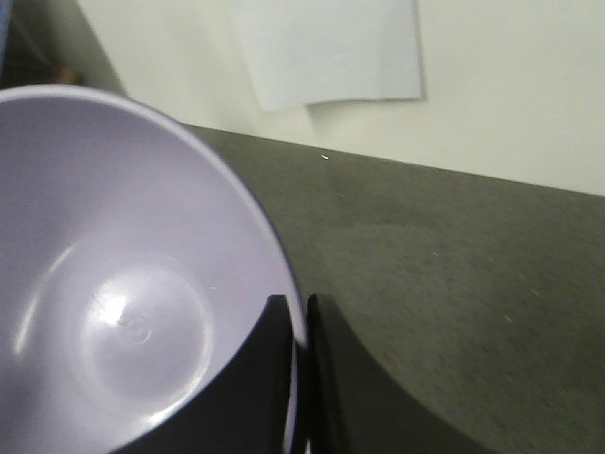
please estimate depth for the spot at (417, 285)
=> 52.9 cm
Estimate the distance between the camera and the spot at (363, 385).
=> 7.6 cm
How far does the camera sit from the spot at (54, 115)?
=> 12.3 cm
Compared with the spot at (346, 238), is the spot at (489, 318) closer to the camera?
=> yes
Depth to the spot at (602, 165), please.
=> 52.4 cm
